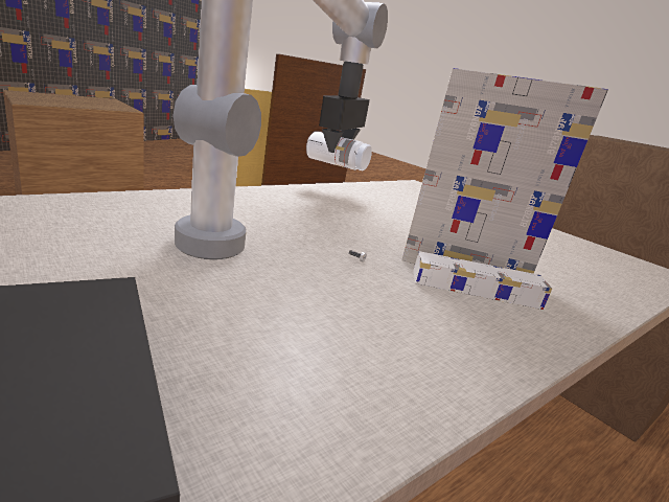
estimated 3D distance, the point at (550, 145) to the jar at (342, 152) (centimetres): 42.9
the point at (586, 473) distance from the box at (481, 280) (centimetres): 97.6
farther one between the point at (559, 486) and the box at (481, 280): point at (559, 486)
depth reading for the jar at (342, 152) (centimetres): 92.4
depth of the point at (593, 446) (centimetres): 134.9
the point at (586, 473) depth (centimetres): 124.1
the point at (522, 85) distance from the point at (559, 486) (centimetres): 108.4
nearest to cam (the point at (131, 316)|the point at (522, 85)): point at (131, 316)
